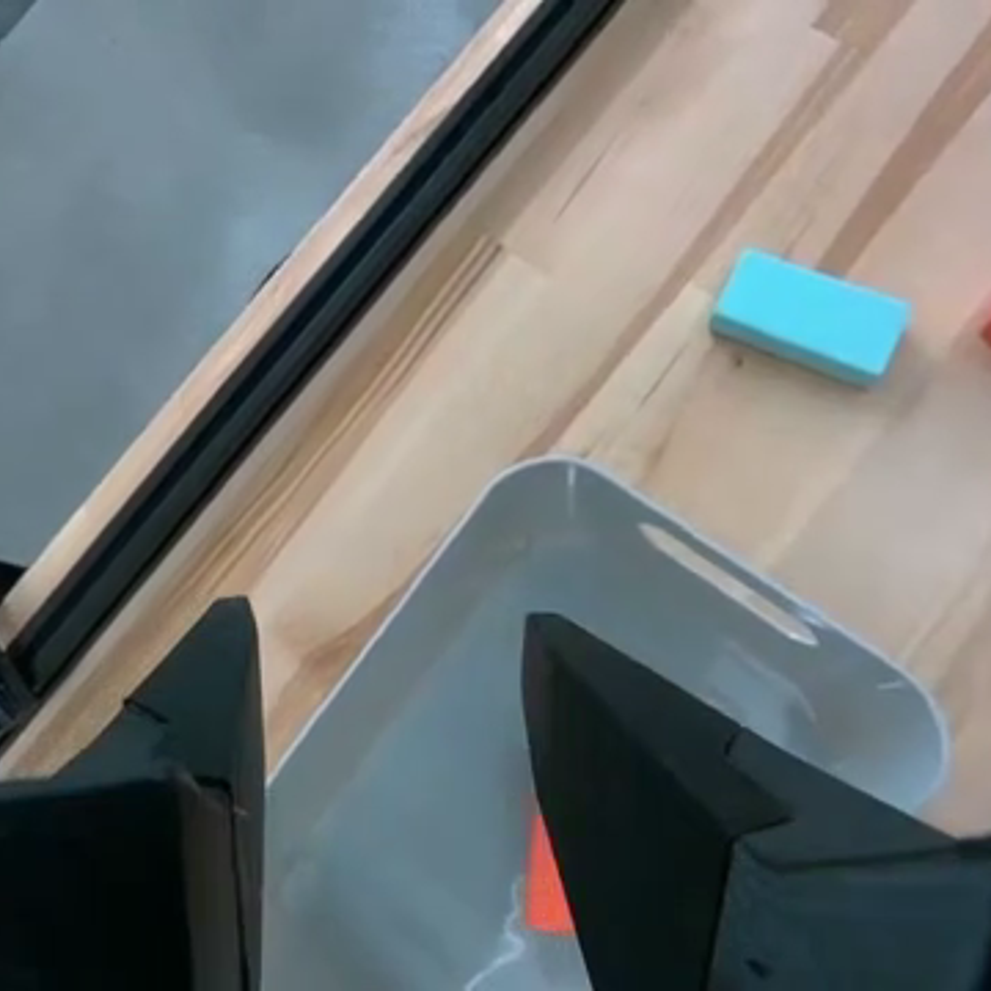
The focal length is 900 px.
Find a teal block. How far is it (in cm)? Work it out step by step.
Position in the image: (791, 312)
Edges: (724, 289), (896, 347)
Apparent size = √((896 − 724)² + (347 − 289)²) = 182 px
True size ≈ 6.1 cm
Distance from the camera = focal length × true size ÷ apparent size = 900 × 6.1 ÷ 182 = 30.2 cm
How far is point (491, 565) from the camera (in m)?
0.322
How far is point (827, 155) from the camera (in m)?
0.341
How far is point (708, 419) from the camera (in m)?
0.330
